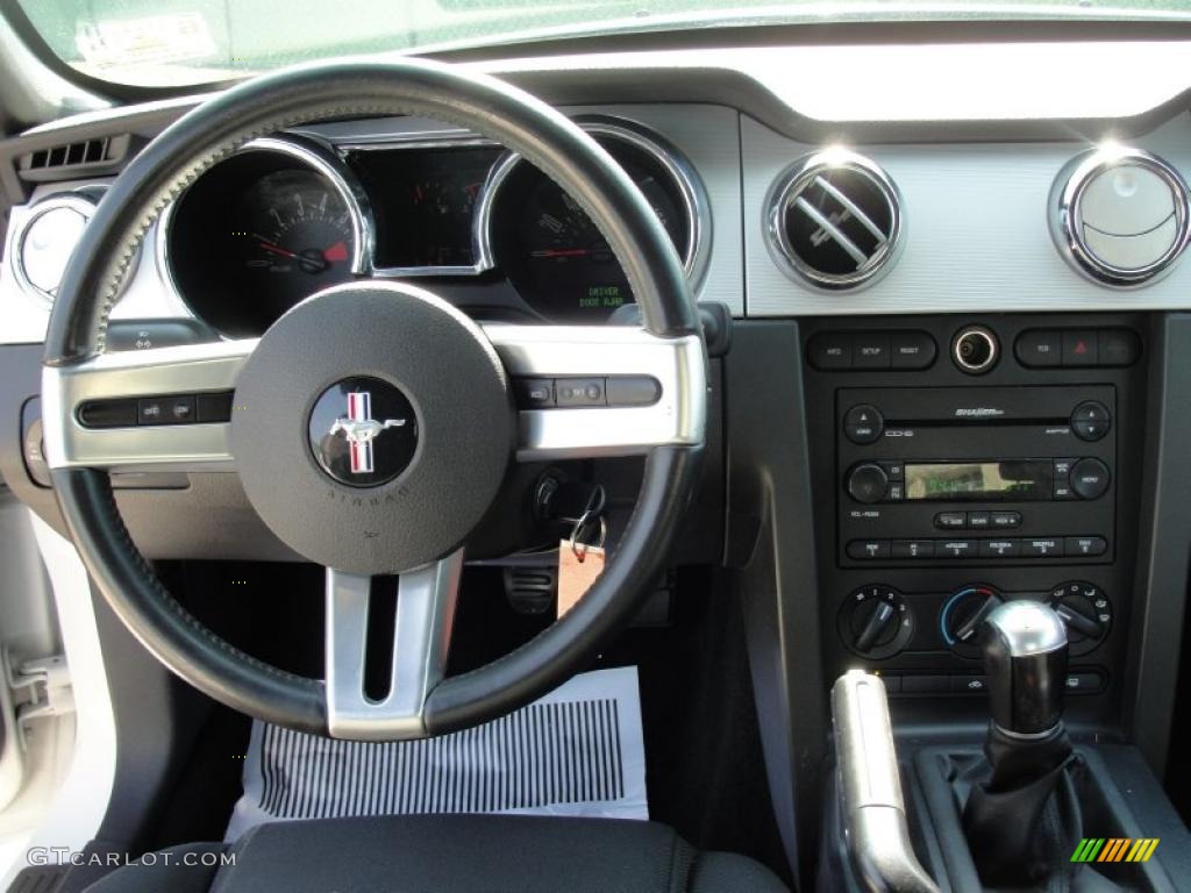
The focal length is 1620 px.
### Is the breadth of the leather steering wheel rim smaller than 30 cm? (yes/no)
no

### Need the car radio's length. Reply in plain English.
Roughly 20.8 cm at its longest.

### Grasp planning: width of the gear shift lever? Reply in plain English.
Maybe 5.1 cm.

